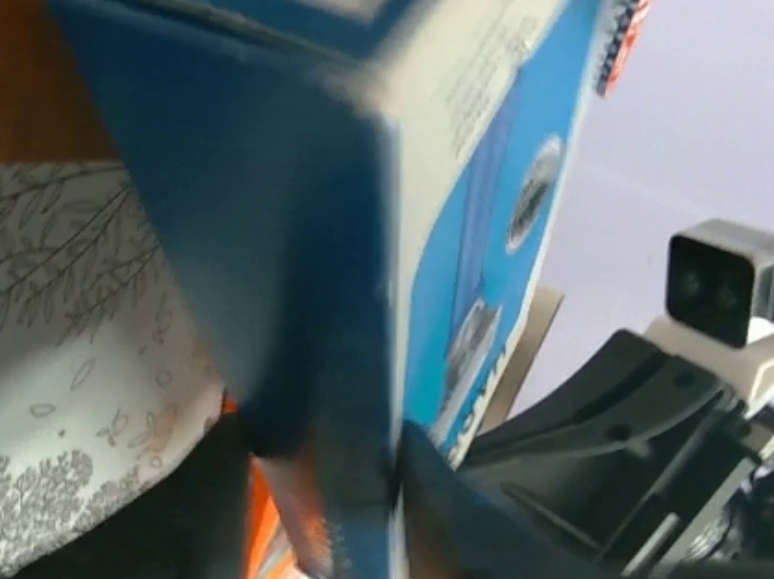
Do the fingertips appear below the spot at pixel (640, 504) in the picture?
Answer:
No.
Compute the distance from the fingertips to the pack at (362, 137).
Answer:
4 in in a straight line.
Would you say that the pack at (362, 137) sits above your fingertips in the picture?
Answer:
Yes.
